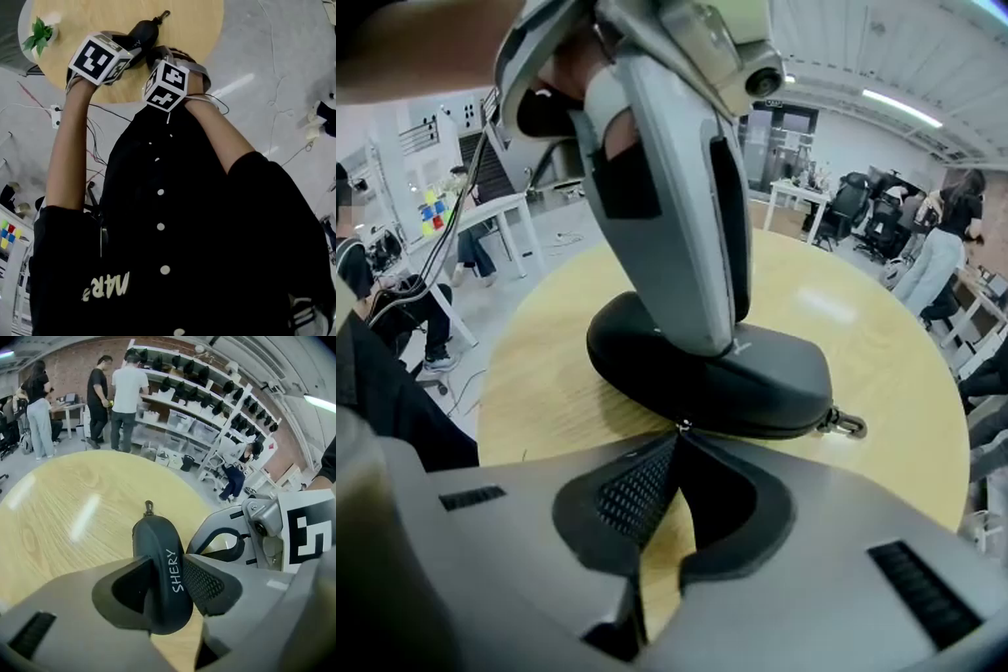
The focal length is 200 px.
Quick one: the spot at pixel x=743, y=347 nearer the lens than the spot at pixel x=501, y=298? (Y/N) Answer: Y
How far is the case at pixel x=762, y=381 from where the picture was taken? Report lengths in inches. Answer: 3.6in
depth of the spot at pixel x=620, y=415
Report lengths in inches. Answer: 5.1in
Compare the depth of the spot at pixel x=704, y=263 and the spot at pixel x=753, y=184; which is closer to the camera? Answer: The spot at pixel x=704, y=263
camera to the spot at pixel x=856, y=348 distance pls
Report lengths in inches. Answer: 6.5in
